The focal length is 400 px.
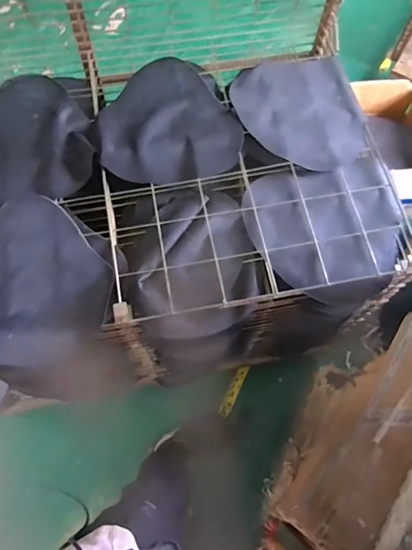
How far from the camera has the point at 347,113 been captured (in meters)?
0.930

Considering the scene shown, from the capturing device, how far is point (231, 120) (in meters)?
0.918

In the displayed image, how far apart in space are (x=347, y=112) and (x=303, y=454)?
1104 mm

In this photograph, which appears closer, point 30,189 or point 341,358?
point 30,189

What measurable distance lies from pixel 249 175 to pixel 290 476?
1020 millimetres

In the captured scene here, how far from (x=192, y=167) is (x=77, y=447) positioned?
3.253 feet

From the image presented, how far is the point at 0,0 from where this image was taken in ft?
2.740

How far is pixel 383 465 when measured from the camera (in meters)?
0.752

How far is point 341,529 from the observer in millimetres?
732

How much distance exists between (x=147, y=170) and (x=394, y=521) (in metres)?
0.799

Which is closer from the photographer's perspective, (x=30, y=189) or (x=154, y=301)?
(x=154, y=301)

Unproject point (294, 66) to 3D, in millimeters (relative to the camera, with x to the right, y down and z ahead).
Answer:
(219, -514, 992)

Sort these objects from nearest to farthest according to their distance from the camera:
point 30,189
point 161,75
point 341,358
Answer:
point 30,189
point 161,75
point 341,358

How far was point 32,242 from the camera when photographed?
2.563 ft

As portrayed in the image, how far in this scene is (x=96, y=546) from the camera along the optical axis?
1.494 ft

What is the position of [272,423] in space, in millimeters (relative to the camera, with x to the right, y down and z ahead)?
(234, 520, 1379)

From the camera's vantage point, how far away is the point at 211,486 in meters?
1.336

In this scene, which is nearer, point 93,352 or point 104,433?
point 93,352

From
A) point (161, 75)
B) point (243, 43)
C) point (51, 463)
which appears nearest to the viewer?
point (161, 75)

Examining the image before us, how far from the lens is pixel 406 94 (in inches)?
68.39

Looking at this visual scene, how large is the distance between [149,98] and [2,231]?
441mm

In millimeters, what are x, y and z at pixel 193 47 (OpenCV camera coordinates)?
(-32, -588, 1037)

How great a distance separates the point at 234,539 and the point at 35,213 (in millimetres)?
1156
